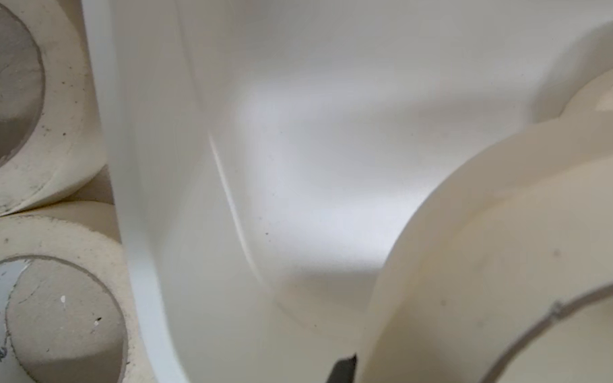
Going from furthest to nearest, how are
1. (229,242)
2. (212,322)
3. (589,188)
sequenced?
1. (229,242)
2. (212,322)
3. (589,188)

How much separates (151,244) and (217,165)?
0.06 m

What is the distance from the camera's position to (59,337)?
283 mm

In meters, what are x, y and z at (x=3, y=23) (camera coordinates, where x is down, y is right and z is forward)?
(-0.083, -0.150, 0.267)

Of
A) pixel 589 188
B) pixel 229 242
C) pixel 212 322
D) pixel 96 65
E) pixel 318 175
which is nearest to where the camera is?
pixel 589 188

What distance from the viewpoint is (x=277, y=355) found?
0.22 meters

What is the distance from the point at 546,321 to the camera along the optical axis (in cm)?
6.5

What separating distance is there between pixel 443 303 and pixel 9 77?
273 mm

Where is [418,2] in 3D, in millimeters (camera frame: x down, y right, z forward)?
(-96, 60, 230)

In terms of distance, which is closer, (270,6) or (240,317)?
(240,317)

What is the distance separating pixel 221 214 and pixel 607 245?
18.2cm

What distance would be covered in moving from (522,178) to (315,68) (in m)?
0.19

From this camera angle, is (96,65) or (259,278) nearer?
(96,65)

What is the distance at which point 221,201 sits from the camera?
0.737ft

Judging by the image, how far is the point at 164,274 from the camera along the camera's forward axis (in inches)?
6.97

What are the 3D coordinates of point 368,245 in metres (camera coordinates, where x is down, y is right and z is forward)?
(0.026, 0.035, 0.249)

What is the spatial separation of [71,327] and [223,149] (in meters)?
0.12

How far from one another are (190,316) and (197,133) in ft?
0.23

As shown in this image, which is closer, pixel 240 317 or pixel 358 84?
pixel 240 317

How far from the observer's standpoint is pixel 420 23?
231 millimetres

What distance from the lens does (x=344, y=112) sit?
24.3 cm

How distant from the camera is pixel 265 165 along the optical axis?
25.0cm

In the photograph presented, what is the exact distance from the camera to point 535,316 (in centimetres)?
6.5
